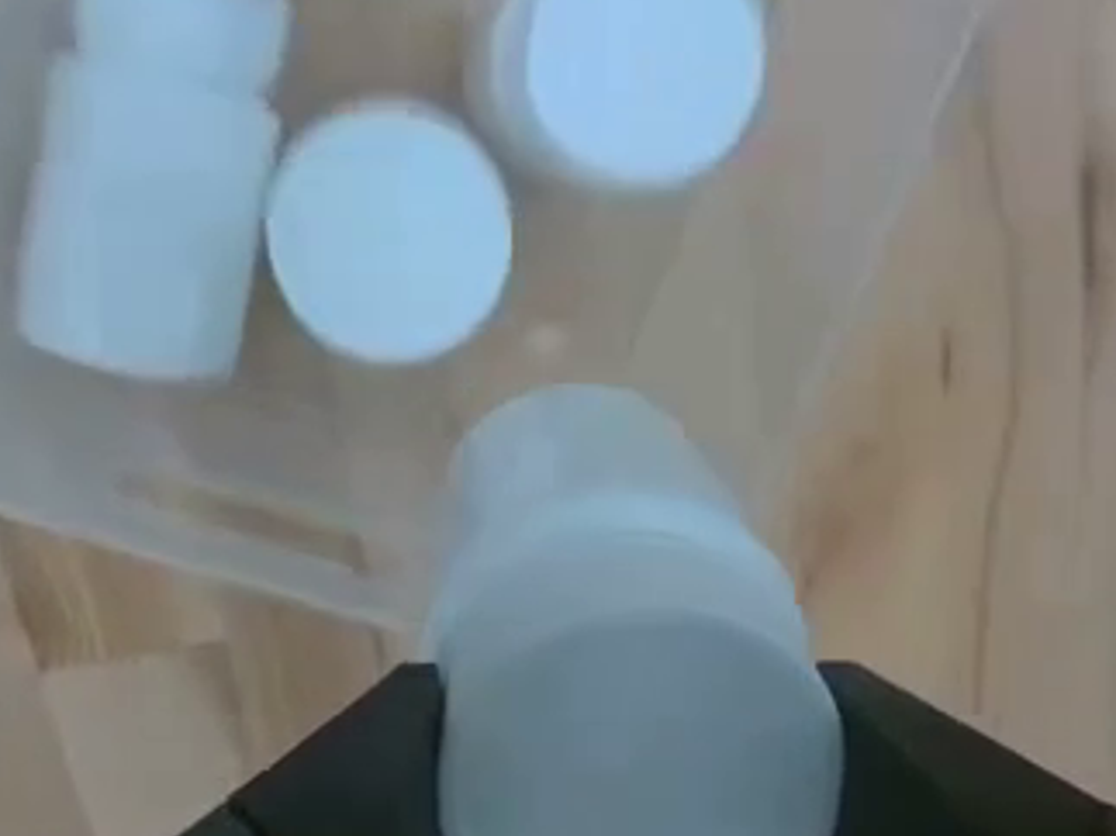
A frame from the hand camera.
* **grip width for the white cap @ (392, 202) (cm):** 3.5
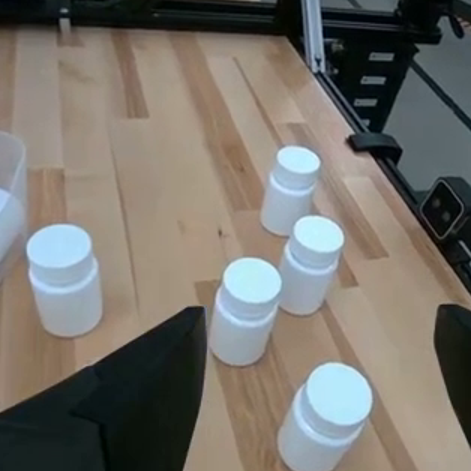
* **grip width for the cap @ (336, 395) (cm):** 3.5
